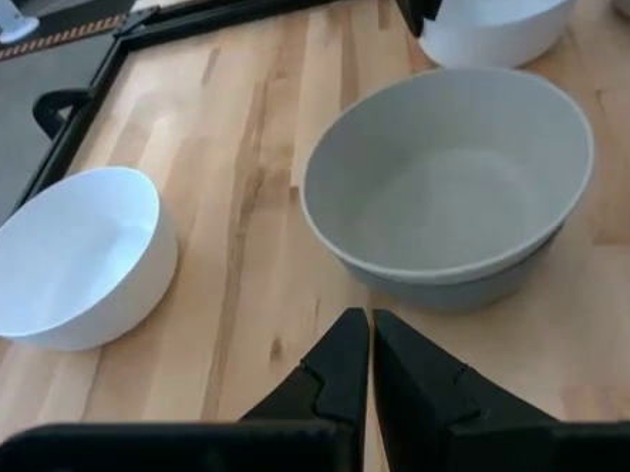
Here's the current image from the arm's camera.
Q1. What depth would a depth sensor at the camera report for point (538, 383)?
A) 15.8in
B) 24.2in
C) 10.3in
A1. C

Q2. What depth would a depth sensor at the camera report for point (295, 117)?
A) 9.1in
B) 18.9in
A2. B

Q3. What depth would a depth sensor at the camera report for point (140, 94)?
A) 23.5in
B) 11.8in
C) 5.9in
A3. A

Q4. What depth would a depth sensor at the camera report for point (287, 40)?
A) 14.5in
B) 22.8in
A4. B

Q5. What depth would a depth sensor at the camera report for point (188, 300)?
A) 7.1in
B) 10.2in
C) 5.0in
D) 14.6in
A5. D

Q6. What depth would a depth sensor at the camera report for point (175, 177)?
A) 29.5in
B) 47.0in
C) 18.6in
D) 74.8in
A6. C

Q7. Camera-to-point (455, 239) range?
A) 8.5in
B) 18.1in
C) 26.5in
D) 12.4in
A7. D

